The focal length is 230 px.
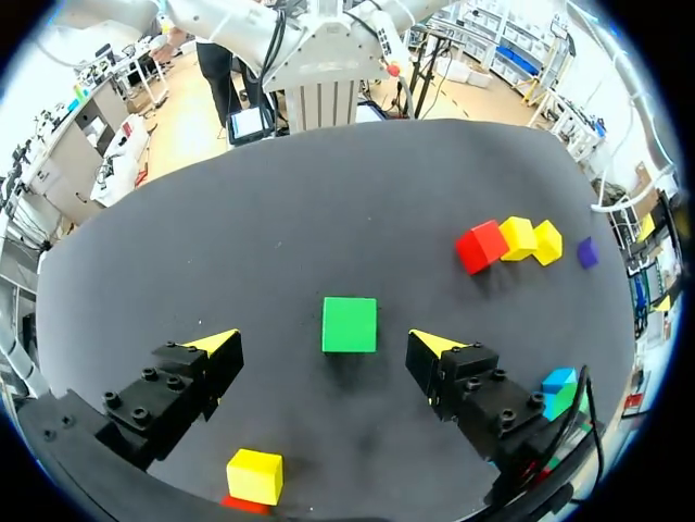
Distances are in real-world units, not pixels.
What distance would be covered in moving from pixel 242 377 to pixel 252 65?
548 millimetres

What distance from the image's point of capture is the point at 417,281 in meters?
0.162

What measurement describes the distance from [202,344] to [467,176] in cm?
26.5

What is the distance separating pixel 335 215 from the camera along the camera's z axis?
0.591 ft

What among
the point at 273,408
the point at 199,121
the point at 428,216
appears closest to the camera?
the point at 273,408

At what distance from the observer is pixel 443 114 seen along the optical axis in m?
1.477

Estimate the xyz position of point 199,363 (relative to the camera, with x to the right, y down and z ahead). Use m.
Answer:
(-0.047, 0.039, 0.064)

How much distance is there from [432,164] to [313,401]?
23.6 cm

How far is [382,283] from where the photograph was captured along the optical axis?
0.160 meters

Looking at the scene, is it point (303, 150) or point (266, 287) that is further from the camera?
point (303, 150)

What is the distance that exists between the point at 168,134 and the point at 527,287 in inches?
87.89

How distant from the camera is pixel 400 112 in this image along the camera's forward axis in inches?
54.13

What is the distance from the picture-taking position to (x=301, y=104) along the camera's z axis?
44.6 cm

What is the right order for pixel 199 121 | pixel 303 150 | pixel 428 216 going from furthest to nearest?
pixel 199 121, pixel 303 150, pixel 428 216

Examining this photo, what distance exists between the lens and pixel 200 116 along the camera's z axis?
1.439 m

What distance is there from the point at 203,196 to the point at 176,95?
112.63 inches

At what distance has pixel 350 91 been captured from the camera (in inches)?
17.58

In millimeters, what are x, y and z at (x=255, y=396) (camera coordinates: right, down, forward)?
(-52, 96, 126)

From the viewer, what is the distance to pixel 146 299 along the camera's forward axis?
0.145 m

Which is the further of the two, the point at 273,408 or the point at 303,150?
the point at 303,150

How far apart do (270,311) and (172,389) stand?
0.336ft

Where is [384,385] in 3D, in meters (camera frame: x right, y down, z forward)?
(0.035, 0.088, 0.133)

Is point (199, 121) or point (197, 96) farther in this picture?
point (197, 96)
